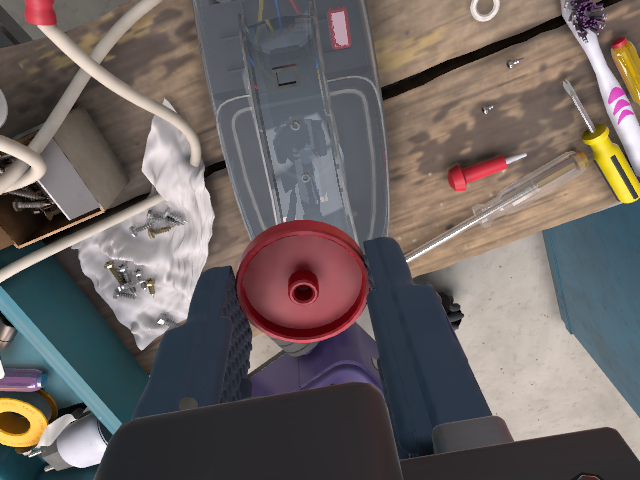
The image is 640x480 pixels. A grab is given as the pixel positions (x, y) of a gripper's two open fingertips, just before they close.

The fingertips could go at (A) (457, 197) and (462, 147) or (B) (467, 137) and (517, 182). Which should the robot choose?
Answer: A

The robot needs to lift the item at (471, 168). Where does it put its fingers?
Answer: [[479, 188], [480, 145]]

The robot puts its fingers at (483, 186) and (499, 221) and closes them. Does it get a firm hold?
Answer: Yes

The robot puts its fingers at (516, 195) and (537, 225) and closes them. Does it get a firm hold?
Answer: No

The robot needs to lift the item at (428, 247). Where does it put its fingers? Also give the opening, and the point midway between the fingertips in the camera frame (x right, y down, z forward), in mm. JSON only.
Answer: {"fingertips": [[476, 185], [500, 227]], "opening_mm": 37, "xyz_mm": [113, -22, 327]}

